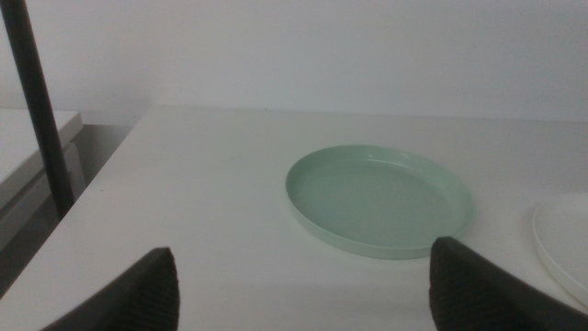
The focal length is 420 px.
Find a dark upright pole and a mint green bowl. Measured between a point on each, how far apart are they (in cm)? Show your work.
Dark upright pole: pixel (39, 101), depth: about 37.0 cm
Mint green bowl: pixel (379, 198), depth: about 43.0 cm
Gap across the image: about 32.7 cm
Depth gap = 43.0 - 37.0 = 6.0 cm
Straight-line distance = sqrt(gap across the image^2 + depth gap^2) = sqrt(32.7^2 + 6.0^2) = 33.2 cm
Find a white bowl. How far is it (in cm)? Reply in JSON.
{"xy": [565, 244], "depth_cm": 37.7}
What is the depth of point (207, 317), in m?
0.294
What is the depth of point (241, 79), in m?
0.602
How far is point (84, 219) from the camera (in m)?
0.384
